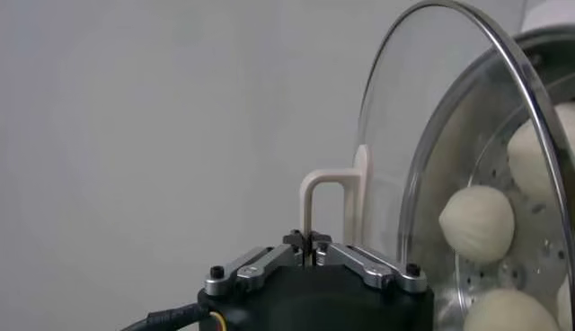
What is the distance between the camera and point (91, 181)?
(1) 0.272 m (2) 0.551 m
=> (2)
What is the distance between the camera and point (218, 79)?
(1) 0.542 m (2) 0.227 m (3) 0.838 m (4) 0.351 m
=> (1)
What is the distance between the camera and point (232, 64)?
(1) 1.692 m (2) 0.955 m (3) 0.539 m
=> (3)
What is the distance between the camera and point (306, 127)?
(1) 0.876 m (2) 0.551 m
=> (2)
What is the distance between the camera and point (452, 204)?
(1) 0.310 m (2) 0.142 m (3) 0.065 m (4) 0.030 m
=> (1)
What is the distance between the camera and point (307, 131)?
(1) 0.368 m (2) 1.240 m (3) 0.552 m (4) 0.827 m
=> (3)
